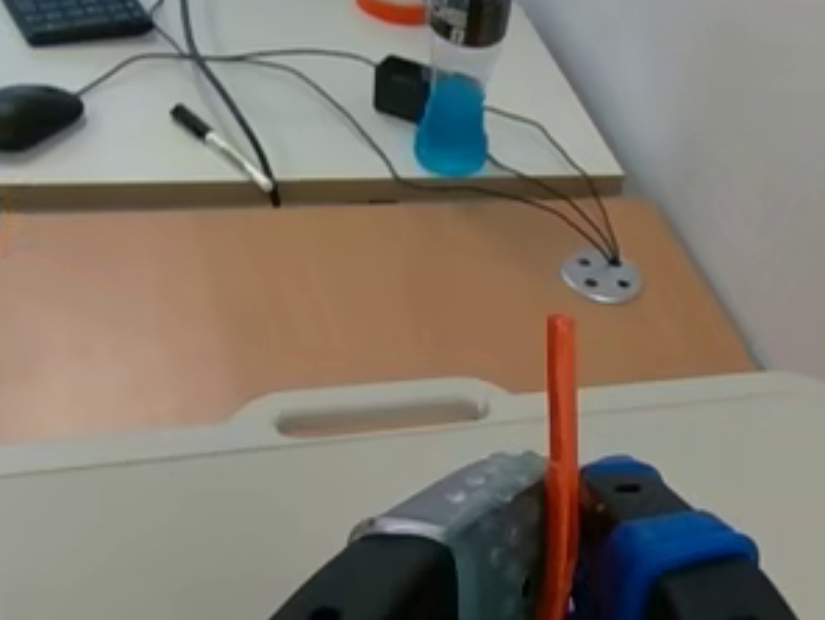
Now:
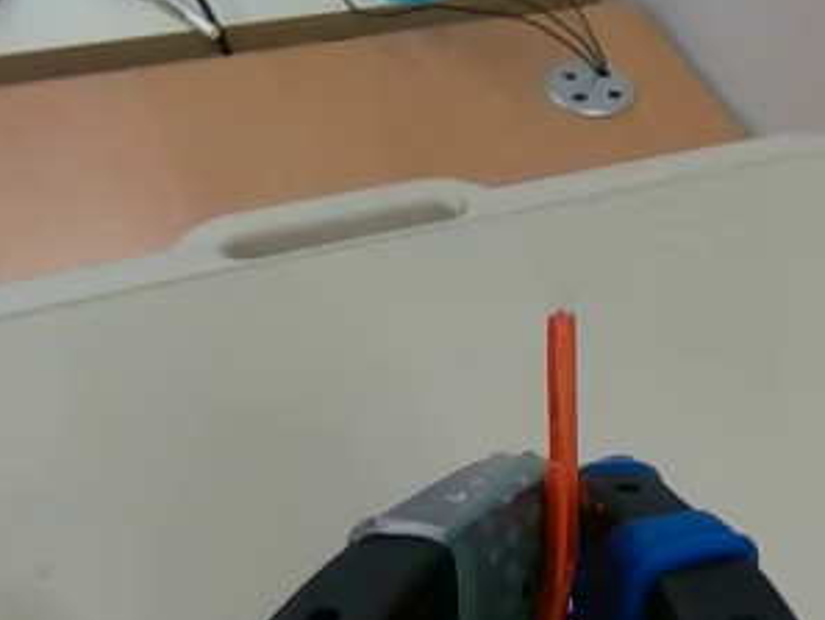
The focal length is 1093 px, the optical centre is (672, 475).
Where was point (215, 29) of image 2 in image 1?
[269, 182]
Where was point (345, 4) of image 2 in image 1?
[389, 172]
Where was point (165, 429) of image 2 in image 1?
[210, 586]
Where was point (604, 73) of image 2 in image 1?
[616, 263]
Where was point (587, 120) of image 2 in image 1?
[596, 306]
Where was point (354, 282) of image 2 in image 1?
[387, 469]
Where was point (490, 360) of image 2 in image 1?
hidden
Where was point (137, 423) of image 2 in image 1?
[186, 579]
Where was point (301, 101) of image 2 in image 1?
[339, 258]
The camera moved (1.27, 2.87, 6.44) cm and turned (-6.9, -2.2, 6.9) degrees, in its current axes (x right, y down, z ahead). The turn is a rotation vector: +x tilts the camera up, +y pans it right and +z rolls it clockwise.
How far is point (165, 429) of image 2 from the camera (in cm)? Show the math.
Match in image 1: (210, 586)
Lens distortion: small
Corrected for the turn = (210, 586) rotated by (6.9, 2.2, -6.9) degrees = (270, 505)
Disparity in x = 270 - 165 = 105 px
Pixels from centre = 270 - 672 = -402 px
Depth = (focal length * move right - pixels from centre * move ahead) / disparity = (1093 * 1.27 - (-402) * 6.44) / 105 = (1388.11 - (-2588.88)) / 105 = 3976.99 / 105 = 37.9 cm
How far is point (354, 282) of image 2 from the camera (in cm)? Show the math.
Match in image 1: (387, 469)
Lens distortion: small
Corrected for the turn = (387, 469) rotated by (6.9, 2.2, -6.9) degrees = (423, 369)
Disparity in y = 369 - 282 = 87 px
Pixels from centre = 369 - 475 = -106 px
Depth = (focal length * move down - pixels from centre * move ahead) / disparity = (1093 * 2.87 - (-106) * 6.44) / 87 = (3136.91 - (-682.64)) / 87 = 3819.55 / 87 = 43.9 cm
